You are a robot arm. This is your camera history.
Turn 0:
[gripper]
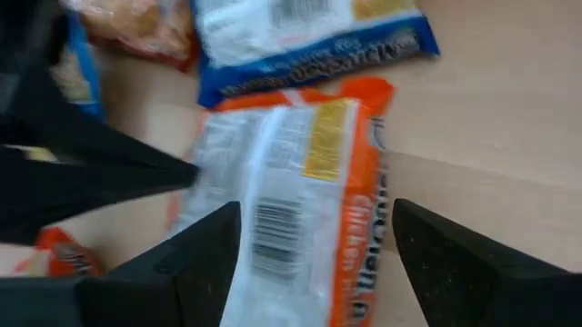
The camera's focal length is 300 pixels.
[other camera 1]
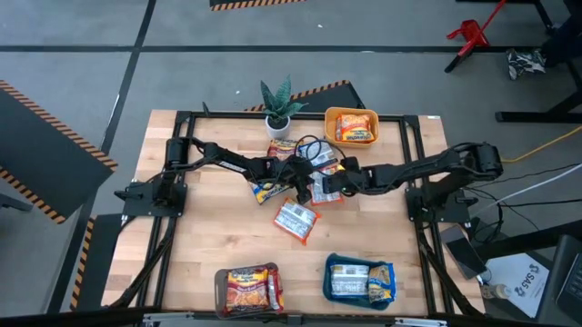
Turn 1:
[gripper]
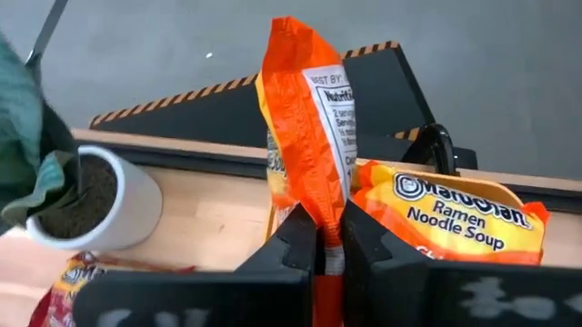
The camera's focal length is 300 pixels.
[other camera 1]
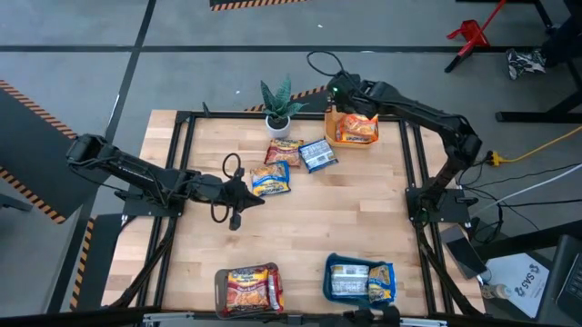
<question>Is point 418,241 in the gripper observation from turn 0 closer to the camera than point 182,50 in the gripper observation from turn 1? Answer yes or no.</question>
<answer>Yes.</answer>
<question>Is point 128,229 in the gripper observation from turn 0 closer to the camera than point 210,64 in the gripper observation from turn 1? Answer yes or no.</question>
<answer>Yes.</answer>
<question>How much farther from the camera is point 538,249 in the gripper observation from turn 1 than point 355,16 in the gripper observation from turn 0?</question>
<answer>7 centimetres.</answer>
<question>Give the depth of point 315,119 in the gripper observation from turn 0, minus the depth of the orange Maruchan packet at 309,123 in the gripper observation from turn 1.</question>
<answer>4 centimetres.</answer>
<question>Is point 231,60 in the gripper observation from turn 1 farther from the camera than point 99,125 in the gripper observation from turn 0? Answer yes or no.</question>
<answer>Yes.</answer>
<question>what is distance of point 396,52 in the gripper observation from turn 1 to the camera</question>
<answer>132 centimetres.</answer>
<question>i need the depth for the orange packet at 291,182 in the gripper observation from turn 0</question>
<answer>13 centimetres.</answer>
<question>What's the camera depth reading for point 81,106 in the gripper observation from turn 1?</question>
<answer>139 centimetres.</answer>
